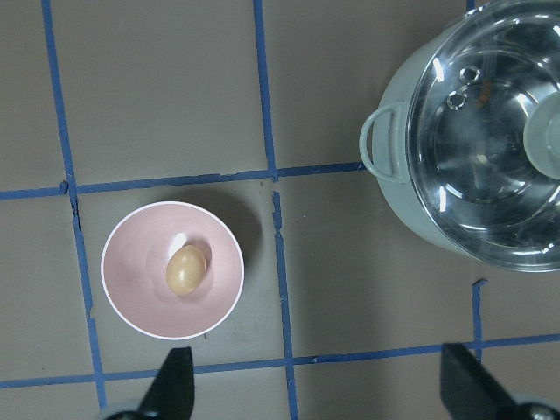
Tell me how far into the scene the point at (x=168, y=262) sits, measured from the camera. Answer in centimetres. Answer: Around 47.2 cm.
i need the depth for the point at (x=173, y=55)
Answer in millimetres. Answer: The camera is 468 mm from the point at (x=173, y=55).
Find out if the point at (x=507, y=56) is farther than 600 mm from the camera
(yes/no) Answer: No
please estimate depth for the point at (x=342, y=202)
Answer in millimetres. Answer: Roughly 490 mm from the viewpoint.
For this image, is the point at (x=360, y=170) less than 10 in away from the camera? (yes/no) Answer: No
